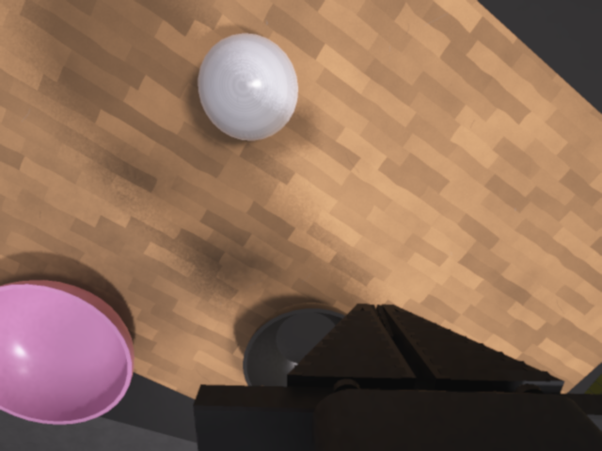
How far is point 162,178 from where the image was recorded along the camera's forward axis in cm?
23.2

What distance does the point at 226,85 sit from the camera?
16.4cm

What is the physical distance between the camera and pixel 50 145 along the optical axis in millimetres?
222

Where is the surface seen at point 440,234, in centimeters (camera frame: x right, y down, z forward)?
(10.9, 0.7, 25.5)

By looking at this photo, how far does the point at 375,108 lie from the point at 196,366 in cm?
25.6

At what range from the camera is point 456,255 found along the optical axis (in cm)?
26.1

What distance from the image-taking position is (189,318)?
0.883 feet

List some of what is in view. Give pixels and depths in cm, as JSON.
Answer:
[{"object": "ball", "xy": [247, 86], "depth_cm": 16.3}, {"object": "bowl", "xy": [60, 353], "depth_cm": 27.0}]

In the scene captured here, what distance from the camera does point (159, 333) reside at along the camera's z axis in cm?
27.3

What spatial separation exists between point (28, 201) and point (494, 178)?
0.34m

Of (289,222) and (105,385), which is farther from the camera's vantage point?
(105,385)

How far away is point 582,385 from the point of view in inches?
12.34

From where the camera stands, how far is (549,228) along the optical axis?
25.7 centimetres

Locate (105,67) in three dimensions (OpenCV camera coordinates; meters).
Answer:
(-0.124, -0.101, 0.208)

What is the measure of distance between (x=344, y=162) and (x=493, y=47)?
120 millimetres

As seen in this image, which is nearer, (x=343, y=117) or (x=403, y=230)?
(x=343, y=117)

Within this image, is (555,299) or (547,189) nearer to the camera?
(547,189)

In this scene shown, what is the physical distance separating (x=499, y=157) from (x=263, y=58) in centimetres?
18.2
